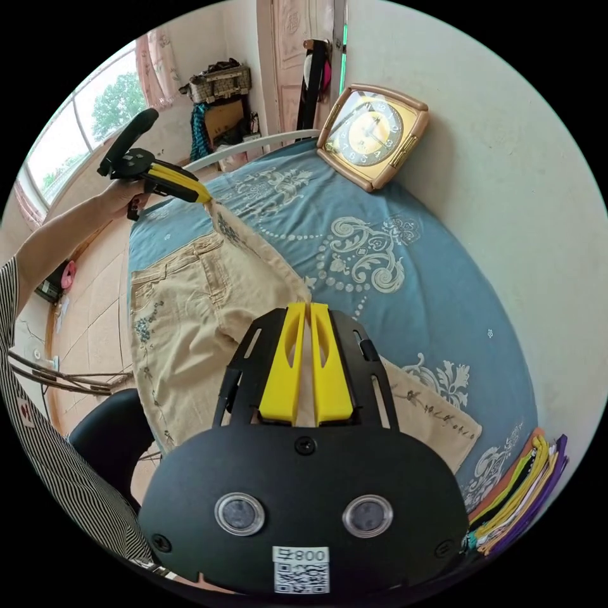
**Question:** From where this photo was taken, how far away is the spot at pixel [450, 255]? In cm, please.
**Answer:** 42.8 cm from the camera.

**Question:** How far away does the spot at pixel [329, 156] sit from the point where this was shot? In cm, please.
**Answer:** About 57.3 cm.

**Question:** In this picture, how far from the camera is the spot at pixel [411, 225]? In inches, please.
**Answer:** 18.4 in or so.

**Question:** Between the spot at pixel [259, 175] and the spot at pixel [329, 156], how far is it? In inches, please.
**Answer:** Close to 11.9 in.

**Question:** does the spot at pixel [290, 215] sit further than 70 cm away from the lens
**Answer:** no

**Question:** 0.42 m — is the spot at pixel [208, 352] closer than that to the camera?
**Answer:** yes

